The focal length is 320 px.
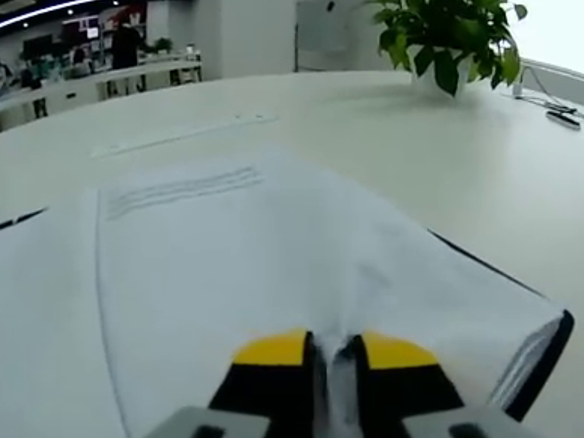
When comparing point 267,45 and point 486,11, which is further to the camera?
point 267,45

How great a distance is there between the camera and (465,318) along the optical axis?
12.1 cm

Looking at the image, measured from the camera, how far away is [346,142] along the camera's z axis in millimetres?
365

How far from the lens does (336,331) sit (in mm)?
125

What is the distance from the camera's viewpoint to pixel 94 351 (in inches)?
4.46

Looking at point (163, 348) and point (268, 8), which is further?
point (268, 8)

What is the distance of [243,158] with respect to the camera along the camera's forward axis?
0.987ft

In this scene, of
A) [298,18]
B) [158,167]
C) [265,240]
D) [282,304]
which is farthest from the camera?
[298,18]

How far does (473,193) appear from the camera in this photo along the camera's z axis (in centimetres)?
24.5

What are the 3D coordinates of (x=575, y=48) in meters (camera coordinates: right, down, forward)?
(1.783, -1.060, 1.178)

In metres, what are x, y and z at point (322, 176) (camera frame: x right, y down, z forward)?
(0.025, -0.034, 0.256)

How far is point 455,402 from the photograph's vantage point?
0.203 ft

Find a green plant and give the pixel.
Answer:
(447,26)

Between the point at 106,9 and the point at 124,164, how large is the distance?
696.5cm

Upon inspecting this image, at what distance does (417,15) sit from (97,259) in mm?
722

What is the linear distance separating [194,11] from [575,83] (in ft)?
22.41

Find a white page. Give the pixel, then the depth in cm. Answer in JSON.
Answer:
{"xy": [303, 252], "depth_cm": 17.3}

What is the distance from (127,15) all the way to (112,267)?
712.1cm

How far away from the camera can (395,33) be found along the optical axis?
2.042ft
